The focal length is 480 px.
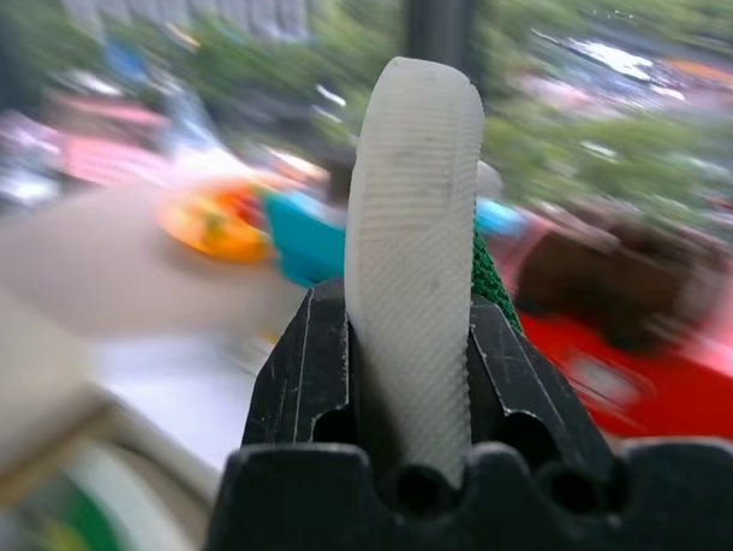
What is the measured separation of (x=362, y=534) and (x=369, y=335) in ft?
0.090

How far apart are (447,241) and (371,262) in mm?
12

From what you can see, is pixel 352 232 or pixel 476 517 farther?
pixel 352 232

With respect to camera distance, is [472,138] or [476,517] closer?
[476,517]

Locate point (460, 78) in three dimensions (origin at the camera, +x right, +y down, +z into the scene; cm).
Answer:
(1.7, -3.5, 8.4)

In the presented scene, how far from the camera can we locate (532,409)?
61mm

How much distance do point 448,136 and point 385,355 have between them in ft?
0.121

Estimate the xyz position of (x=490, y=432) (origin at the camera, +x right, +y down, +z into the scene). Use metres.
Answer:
(0.016, 0.021, 0.063)

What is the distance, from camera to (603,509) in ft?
0.187

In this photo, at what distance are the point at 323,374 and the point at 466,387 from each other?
0.021m

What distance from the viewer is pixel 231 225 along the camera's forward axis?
565 mm

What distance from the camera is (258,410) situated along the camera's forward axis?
61 mm

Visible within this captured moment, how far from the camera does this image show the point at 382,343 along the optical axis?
70 millimetres

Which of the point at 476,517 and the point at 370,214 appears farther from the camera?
the point at 370,214

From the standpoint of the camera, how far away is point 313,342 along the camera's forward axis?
0.215ft

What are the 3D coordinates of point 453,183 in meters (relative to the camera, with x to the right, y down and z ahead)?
(0.014, -0.015, 0.075)

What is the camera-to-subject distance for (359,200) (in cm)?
7.5

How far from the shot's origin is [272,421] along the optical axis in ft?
0.196

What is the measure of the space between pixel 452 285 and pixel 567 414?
23 millimetres

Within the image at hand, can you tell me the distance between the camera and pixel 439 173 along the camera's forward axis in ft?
0.248
